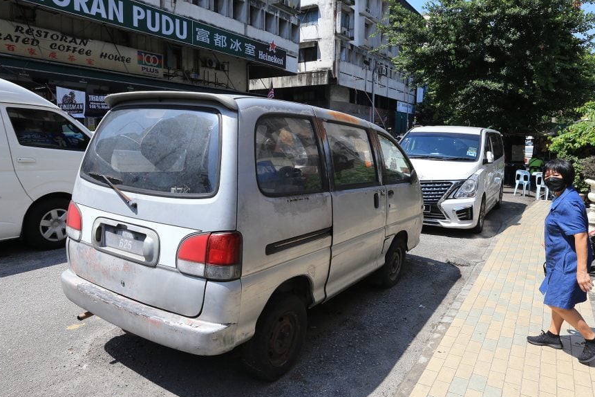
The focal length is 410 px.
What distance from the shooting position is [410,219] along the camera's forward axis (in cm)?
488

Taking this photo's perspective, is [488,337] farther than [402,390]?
Yes

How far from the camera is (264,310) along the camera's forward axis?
2805mm

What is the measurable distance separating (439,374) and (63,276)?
289 centimetres

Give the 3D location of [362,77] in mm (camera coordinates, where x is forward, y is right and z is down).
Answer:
(37849, 6091, -11323)

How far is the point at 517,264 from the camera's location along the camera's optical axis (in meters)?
5.83

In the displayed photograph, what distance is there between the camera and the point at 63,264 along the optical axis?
532 cm

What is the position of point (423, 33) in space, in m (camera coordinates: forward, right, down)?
(15.64, 4.90, -6.41)

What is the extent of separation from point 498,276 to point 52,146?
6242 millimetres

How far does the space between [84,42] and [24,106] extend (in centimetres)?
1200

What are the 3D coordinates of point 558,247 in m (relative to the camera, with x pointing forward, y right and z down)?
(3.14, 2.05, 0.39)

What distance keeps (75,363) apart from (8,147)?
3.40 metres

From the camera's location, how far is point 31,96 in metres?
5.53

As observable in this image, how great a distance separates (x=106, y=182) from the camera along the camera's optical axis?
9.68ft

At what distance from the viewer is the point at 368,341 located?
3624mm

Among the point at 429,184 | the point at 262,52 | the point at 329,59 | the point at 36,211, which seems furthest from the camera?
the point at 329,59

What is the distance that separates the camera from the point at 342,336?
3678mm

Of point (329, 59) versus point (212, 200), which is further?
point (329, 59)

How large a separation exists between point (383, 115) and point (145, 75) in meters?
29.9

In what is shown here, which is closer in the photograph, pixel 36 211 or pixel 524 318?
pixel 524 318

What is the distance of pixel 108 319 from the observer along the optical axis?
280 cm

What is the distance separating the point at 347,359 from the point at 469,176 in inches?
202

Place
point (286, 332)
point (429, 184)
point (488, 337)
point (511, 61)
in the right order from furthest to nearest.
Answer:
point (511, 61)
point (429, 184)
point (488, 337)
point (286, 332)
